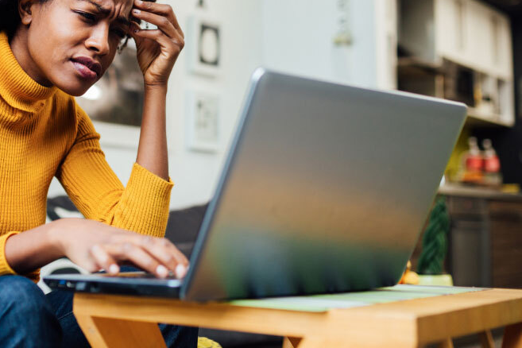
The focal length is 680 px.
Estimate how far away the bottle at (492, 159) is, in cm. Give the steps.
Edges: (489, 139), (490, 186)
Real size ≈ 35.5 cm
Size in the image = √((490 − 489)² + (186 − 139)²) = 47 px
Distance = focal length × real size / size in the image = 680 × 35.5 / 47 = 513.6 cm
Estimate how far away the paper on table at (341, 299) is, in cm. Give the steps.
Edges: (233, 303), (478, 289)
Real size ≈ 26.9 cm
Size in the image = √((478 − 233)² + (303 − 289)²) = 245 px
Distance = focal length × real size / size in the image = 680 × 26.9 / 245 = 74.7 cm
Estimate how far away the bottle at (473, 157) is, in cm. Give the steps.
Edges: (474, 136), (471, 183)
Real size ≈ 34.2 cm
Size in the image = √((474 − 471)² + (183 − 136)²) = 47 px
Distance = focal length × real size / size in the image = 680 × 34.2 / 47 = 494.8 cm
